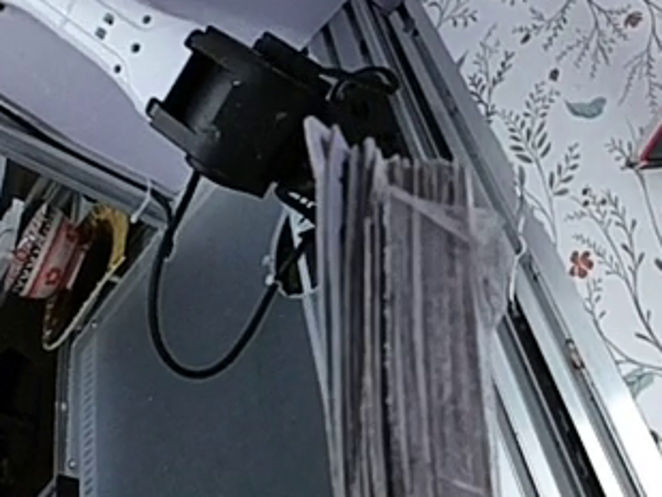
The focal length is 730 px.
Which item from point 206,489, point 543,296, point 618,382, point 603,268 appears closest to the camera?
point 618,382

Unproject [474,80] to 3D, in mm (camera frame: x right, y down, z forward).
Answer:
(91, -108, 455)

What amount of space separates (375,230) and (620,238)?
0.892 feet

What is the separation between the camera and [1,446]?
3.238 meters

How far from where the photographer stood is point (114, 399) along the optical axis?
701mm

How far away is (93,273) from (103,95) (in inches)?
9.26

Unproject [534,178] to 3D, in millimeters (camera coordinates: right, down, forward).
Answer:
(109, -38, 381)

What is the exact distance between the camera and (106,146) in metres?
0.710

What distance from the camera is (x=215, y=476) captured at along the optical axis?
51.3 centimetres

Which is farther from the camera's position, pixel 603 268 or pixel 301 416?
pixel 301 416

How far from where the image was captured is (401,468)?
73 mm

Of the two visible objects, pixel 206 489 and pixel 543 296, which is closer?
pixel 543 296

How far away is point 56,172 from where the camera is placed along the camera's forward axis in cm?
69.8

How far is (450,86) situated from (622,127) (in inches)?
5.76

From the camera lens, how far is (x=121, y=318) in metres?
0.755

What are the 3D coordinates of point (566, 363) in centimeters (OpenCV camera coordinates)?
(10.9, 5.4, 32.5)

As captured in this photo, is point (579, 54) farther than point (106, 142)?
No

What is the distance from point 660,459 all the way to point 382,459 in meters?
0.242

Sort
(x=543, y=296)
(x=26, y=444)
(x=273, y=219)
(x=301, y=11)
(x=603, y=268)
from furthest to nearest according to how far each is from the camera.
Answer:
(x=26, y=444) → (x=301, y=11) → (x=273, y=219) → (x=543, y=296) → (x=603, y=268)

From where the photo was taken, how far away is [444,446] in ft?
0.243

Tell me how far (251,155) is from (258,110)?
25mm

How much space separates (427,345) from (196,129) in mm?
337

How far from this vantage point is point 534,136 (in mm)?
393
